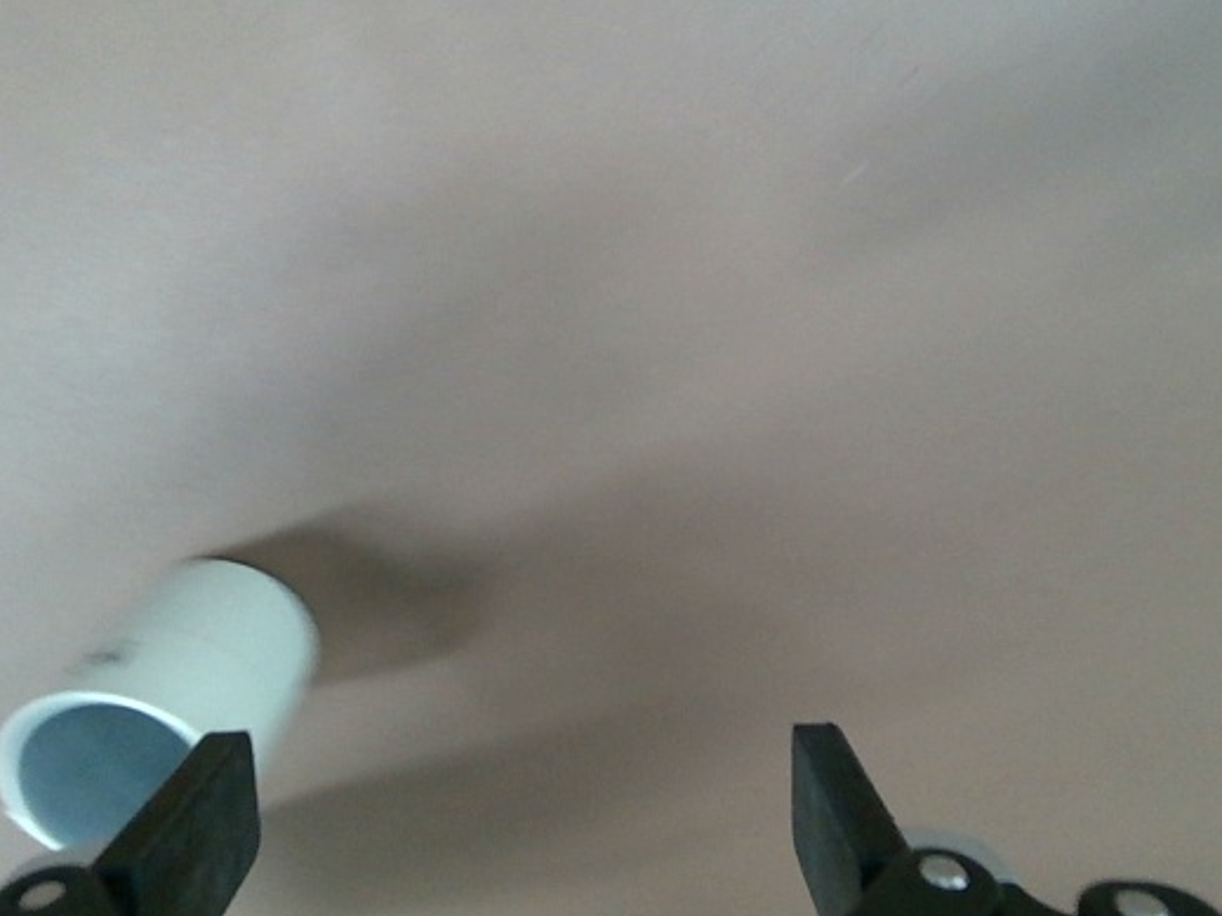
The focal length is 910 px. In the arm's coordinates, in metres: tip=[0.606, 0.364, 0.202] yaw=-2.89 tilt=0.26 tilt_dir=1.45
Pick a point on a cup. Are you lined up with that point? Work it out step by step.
Cup: at (161, 700)
Spot straight below the gripper: (607, 377)
Error right in the image ~ -0.145 m
Error up in the image ~ -0.086 m
Image right, in the arm's axes = (cos(yaw), sin(yaw)) = (cos(-2.89), sin(-2.89)) = (-0.969, -0.249)
Image up, in the arm's axes = (-sin(yaw), cos(yaw)) = (0.249, -0.969)
Move = error right * image right + error up * image up = -0.145 * (-0.969, -0.249) + (-0.086) * (0.249, -0.969) = (0.119, 0.119) m
Target = tip + move = (0.606, 0.364) + (0.119, 0.119) = (0.725, 0.483) m
Length of the move = sqrt(0.119**2 + 0.119**2) = 0.168 m
Lined up (within 0.02 m)? 0.168 >= 0.02, so no
